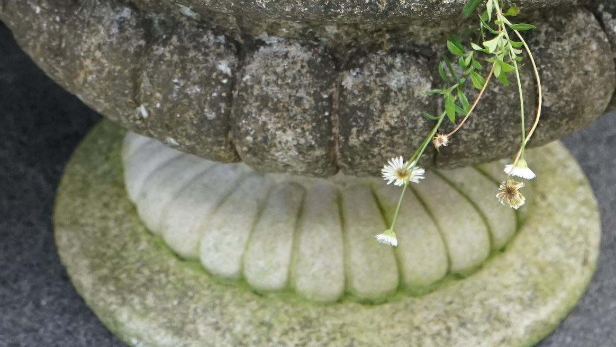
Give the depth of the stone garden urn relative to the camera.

Around 3.9 feet.

